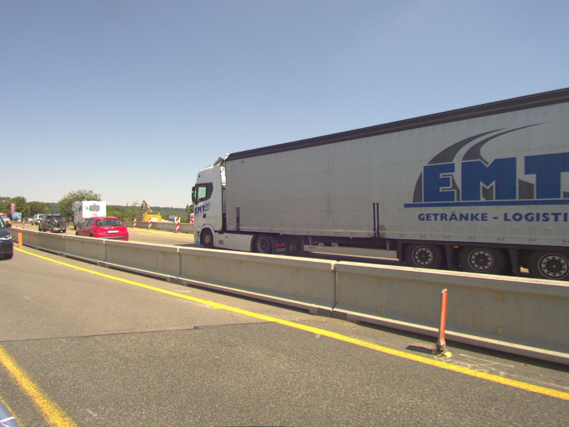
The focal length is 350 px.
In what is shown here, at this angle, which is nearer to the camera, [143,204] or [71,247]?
[71,247]

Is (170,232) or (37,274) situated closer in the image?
(37,274)

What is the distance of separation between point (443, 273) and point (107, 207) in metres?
36.7

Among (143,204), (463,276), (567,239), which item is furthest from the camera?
(143,204)

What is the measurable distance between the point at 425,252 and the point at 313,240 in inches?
139

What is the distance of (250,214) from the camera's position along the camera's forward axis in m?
13.5

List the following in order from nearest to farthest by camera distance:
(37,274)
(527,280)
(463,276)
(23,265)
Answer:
(527,280) → (463,276) → (37,274) → (23,265)

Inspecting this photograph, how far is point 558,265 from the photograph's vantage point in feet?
27.4

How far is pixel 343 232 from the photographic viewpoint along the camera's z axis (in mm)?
10796

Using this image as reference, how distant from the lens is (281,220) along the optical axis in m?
12.5

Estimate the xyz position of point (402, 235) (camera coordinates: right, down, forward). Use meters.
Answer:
(3.10, 0.55, 9.63)

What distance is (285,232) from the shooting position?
12.3m

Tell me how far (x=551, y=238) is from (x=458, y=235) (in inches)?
66.6

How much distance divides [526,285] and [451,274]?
0.69 metres

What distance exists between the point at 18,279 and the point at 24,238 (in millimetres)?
11614

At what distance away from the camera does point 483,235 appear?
8423 mm

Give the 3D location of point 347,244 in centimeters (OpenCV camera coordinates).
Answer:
(190, 91, 1104)

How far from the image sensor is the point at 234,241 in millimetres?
14226

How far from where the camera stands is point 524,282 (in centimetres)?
377

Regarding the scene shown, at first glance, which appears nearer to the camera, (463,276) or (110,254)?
(463,276)

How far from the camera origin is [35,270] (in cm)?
1005

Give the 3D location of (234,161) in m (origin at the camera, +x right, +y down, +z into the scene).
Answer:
(-2.14, -2.19, 15.14)

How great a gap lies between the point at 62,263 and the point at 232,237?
20.5ft
